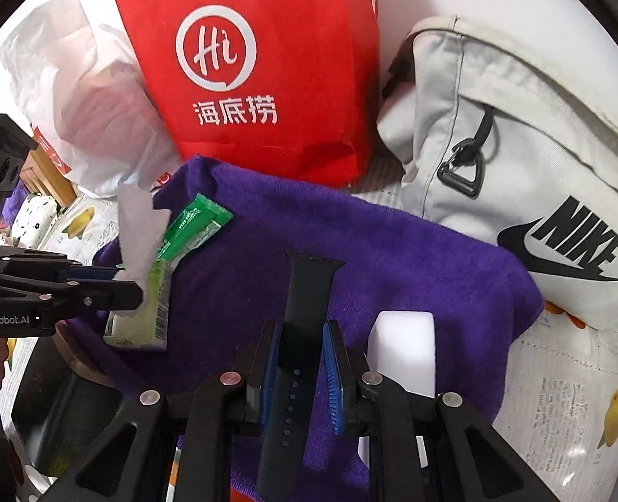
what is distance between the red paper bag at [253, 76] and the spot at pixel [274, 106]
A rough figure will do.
3 cm.
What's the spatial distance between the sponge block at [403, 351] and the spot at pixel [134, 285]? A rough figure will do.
16 cm.
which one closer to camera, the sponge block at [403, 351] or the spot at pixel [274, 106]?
The sponge block at [403, 351].
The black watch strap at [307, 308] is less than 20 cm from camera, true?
Yes.
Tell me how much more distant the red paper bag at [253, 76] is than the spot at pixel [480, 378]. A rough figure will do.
5 cm.
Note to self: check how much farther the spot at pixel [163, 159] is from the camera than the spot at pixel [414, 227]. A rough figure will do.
11 cm.
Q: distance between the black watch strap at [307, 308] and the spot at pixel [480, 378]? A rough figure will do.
12 cm.
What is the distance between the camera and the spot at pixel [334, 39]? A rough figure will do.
14 cm.
